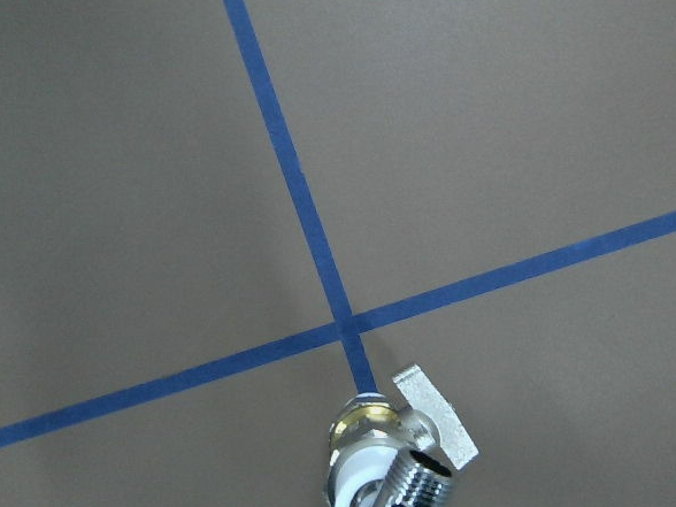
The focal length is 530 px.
Prompt: Guess how far pixel <583, 294> is from the lens. [inches] Digits only.
Response: 10.5

Prompt: What distance is there between the PPR valve @ <370, 442> and the pipe @ <423, 489>, in inches? Digits only.
Response: 2.1

Prompt: Roughly how much farther back than the PPR valve @ <370, 442> is pixel <82, 176>, in inches? Digits only.
Response: 2.7

Prompt: farther from camera: the pipe @ <423, 489> than the blue tape crossing @ <347, 322>? Reply YES or NO.
Response: NO

Prompt: Say the depth of pixel <365, 446>. [inches] Digits only.
Response: 8.1

